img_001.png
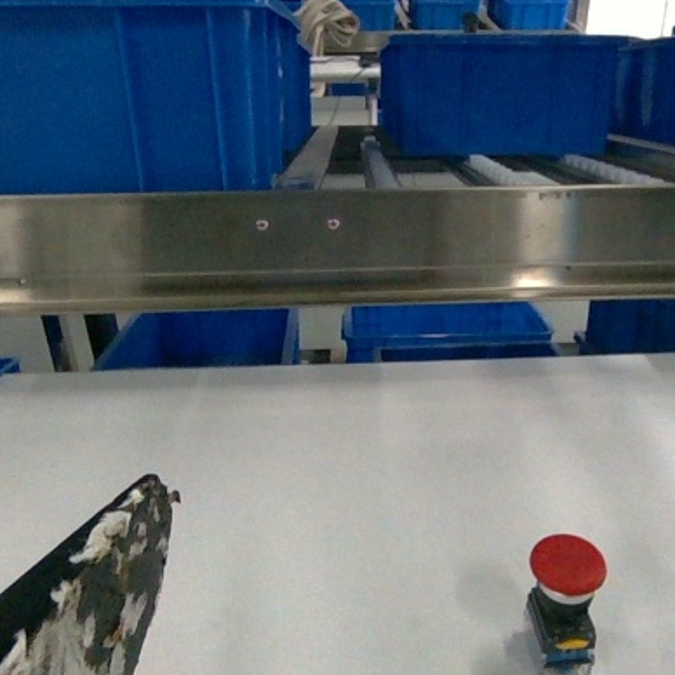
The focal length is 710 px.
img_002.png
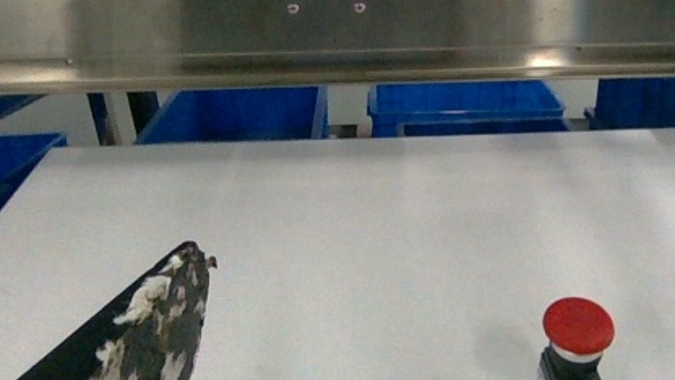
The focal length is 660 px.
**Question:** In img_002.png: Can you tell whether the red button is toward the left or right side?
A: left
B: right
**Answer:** B

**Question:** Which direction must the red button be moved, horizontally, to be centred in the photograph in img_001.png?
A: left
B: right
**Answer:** A

